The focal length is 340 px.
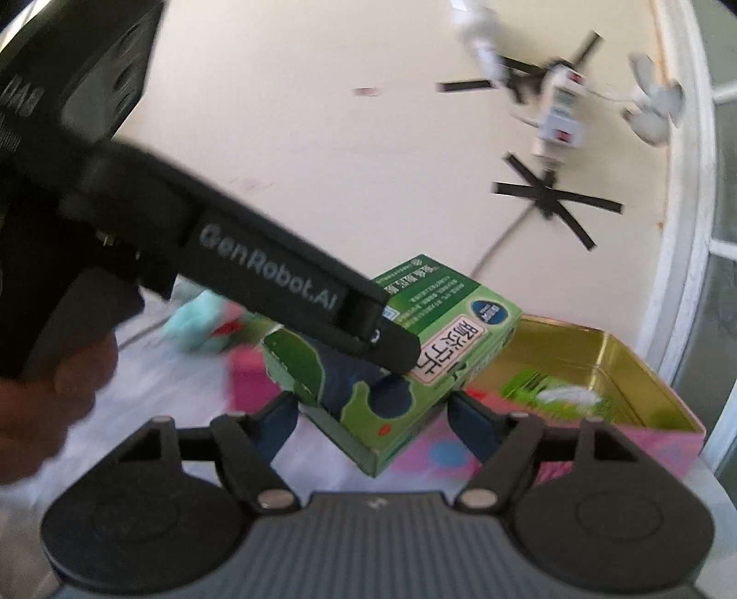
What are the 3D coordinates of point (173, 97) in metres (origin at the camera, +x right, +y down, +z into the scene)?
(-0.430, -0.466, 0.529)

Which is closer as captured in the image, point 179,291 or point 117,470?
point 117,470

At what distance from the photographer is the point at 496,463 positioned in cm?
6.7

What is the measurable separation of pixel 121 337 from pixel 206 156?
1.259 ft

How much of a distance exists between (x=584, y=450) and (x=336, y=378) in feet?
0.287

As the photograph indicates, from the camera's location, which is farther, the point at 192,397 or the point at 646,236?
the point at 646,236

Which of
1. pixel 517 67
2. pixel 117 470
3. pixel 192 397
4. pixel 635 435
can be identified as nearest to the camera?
pixel 117 470

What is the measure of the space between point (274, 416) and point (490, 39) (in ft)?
1.823

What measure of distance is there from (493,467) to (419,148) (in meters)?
0.522

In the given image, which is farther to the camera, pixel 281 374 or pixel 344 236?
pixel 344 236

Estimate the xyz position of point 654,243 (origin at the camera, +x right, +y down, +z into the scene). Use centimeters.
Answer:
(50.6, -12.7, 45.2)

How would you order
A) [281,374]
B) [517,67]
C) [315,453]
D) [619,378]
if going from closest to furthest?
[281,374] < [315,453] < [619,378] < [517,67]

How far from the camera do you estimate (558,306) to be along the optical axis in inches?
20.41

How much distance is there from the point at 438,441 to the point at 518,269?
396 mm

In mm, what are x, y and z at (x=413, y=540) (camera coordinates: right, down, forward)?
(6, 36, 45)

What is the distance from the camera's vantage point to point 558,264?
0.501 meters

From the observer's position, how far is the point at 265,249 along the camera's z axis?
0.081 m

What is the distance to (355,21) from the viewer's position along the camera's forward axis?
44.1cm

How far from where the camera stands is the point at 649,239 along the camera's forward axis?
1.483ft

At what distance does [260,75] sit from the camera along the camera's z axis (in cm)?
49.6

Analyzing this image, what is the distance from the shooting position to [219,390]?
12.06 inches

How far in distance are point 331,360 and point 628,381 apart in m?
0.398

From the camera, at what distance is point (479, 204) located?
50.0 centimetres
